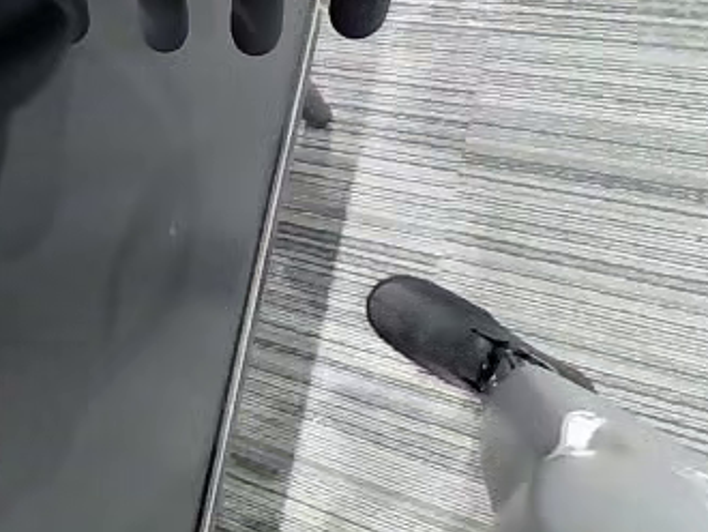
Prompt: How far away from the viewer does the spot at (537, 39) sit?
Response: Around 59.2 cm.

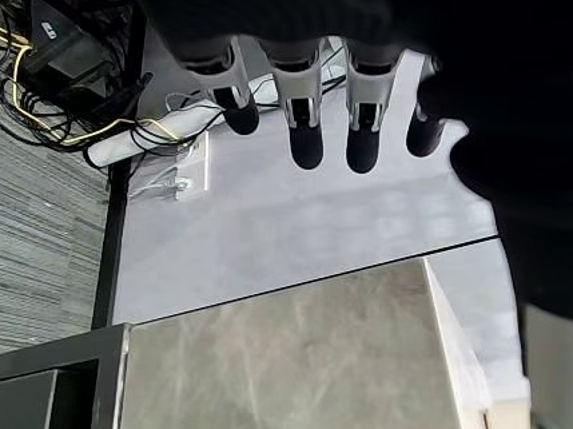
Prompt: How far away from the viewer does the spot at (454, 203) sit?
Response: Around 64.2 cm.

